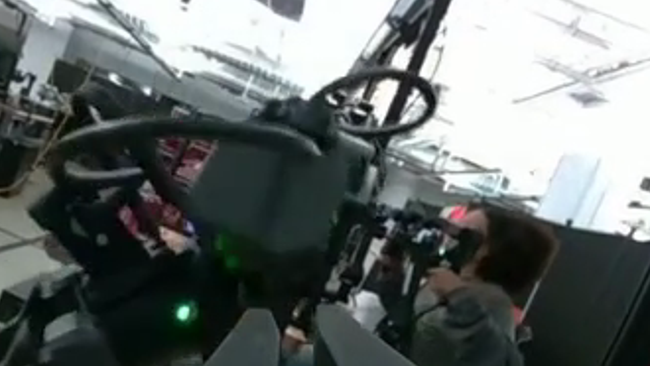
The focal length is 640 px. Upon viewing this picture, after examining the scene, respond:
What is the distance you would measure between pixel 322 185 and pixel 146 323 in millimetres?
110

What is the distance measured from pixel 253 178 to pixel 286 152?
0.061 ft

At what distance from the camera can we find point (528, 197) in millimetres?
5312

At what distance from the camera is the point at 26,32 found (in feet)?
17.281

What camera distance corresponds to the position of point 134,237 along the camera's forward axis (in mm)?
299

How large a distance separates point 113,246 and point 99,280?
0.019 metres

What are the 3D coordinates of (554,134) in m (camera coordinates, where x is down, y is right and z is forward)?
(-0.359, 1.738, 5.308)

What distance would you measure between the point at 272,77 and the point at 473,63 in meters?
1.591

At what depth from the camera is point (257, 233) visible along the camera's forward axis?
0.851ft

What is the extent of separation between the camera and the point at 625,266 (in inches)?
149.78

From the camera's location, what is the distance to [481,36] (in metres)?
5.287

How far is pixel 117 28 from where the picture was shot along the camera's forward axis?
17.525ft

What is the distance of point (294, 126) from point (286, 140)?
0.012 meters

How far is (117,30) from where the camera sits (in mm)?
5344

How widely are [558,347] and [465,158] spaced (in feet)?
6.236

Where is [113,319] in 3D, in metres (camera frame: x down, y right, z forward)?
(0.066, -0.103, 0.294)

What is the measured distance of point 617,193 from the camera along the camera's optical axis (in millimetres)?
5001

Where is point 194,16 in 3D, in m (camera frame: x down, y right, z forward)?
(-1.392, -1.111, 5.351)
